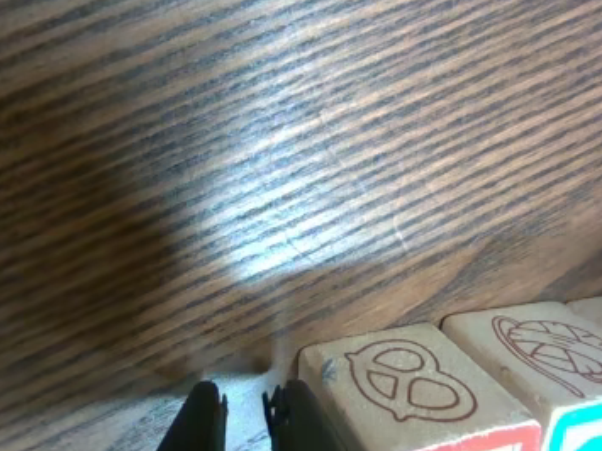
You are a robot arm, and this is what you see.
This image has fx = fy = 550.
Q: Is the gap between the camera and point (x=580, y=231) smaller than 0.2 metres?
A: yes
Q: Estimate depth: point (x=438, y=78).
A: roughly 0.097 metres
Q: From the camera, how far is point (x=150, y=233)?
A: roughly 0.088 metres
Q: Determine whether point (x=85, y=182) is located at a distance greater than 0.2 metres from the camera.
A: no
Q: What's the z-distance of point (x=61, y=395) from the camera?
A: roughly 0.093 metres
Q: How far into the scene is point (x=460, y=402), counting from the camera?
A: roughly 0.093 metres
